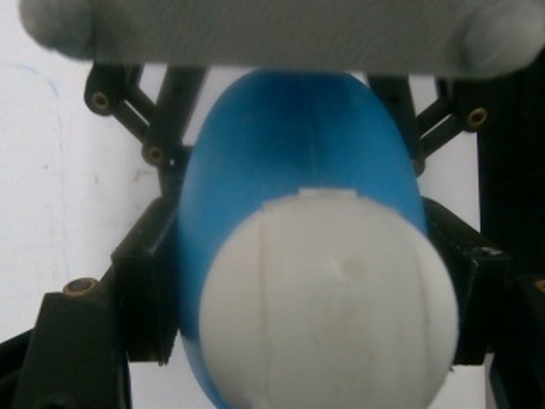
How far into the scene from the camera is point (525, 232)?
0.398 m

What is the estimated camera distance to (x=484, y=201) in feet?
1.387

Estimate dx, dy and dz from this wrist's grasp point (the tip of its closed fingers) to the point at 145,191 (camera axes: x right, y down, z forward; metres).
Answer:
(-0.096, -0.016, 0.148)

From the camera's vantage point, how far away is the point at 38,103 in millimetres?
259

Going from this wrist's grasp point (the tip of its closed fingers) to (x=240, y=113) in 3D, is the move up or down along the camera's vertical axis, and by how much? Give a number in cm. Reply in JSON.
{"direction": "up", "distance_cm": 2.6}

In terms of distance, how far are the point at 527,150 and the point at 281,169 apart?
1.323ft

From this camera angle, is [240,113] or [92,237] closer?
[240,113]

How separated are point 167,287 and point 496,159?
42.2cm

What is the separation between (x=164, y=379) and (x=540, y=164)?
39.9 centimetres

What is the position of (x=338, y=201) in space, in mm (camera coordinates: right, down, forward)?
(11, 0, 65)

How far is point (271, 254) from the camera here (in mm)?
57

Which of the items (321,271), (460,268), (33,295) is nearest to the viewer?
(321,271)

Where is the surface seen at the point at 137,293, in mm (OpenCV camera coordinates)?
(-27, 18, 72)

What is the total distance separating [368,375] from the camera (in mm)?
55

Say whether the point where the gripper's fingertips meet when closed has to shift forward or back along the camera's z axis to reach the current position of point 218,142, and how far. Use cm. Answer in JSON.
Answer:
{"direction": "back", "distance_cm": 3.3}

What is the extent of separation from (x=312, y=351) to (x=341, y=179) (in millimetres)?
30

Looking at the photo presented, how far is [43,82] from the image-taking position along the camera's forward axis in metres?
0.259

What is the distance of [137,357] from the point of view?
0.076 metres

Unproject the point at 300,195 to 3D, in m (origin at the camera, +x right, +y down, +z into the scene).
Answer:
(0.005, -0.002, 0.066)

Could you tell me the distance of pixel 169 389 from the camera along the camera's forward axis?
0.263 meters

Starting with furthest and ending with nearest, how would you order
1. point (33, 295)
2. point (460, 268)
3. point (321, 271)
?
point (33, 295) > point (460, 268) > point (321, 271)

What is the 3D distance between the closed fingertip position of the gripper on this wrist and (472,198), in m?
0.204

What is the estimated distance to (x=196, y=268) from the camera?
75mm

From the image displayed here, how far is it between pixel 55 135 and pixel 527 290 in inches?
11.31

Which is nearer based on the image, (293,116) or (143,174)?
(293,116)

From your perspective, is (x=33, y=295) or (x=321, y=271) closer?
(x=321, y=271)

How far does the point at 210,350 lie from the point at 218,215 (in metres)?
0.025
